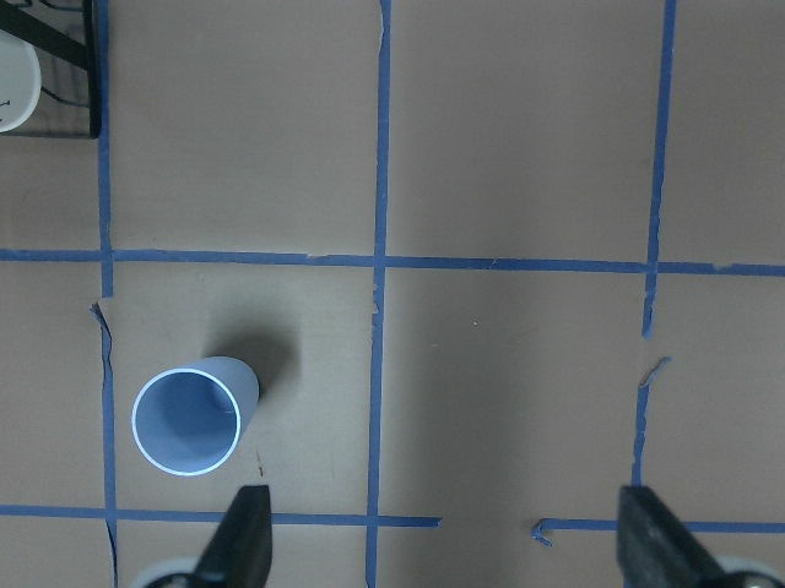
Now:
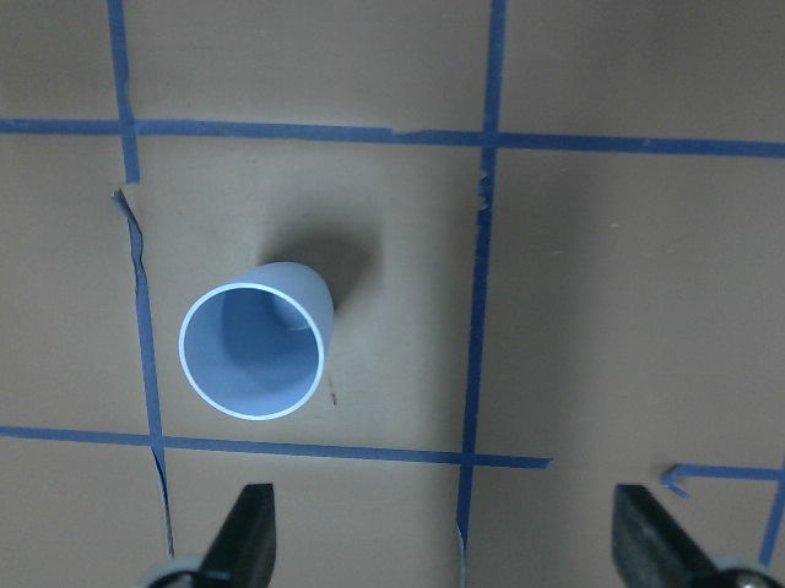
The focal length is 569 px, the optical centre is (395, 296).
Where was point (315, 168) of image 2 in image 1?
[248, 284]
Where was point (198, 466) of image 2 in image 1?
[144, 535]
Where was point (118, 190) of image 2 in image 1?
[95, 303]
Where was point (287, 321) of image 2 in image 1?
[223, 405]
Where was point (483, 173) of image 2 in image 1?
[376, 286]
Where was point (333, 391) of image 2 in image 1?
[260, 464]
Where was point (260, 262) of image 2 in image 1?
[203, 357]
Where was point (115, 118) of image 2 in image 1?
[98, 248]
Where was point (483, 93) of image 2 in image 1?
[372, 230]
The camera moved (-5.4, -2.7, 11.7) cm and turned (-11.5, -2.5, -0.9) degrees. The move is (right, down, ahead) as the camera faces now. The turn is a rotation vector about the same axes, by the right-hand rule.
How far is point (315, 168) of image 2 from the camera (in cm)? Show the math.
Same point in image 1: (248, 284)
Lens distortion: small
Without the rotation = (248, 284) rotated by (11.5, 2.5, 0.9) degrees = (272, 166)
Shift in x = 272 − 315 = -43 px
Pixels from centre = 272 − 395 = -123 px
Depth = (focal length × move right − pixels from centre × move ahead) / shift = (569 × (-5.4) − (-123) × 11.7) / (-43) = (-3072.6 − (-1439.1)) / (-43) = -1633.5 / (-43) = 38.0 cm
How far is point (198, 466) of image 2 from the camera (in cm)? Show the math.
Same point in image 1: (144, 535)
Lens distortion: small
Without the rotation = (144, 535) rotated by (11.5, 2.5, 0.9) degrees = (184, 403)
Shift in y = 403 − 466 = -63 px
Pixels from centre = 403 − 296 = 107 px
Depth = (focal length × move down − pixels from centre × move ahead) / shift = (569 × (-2.7) − 107 × 11.7) / (-63) = (-1536.3 − 1251.9) / (-63) = -2788.2 / (-63) = 44.3 cm
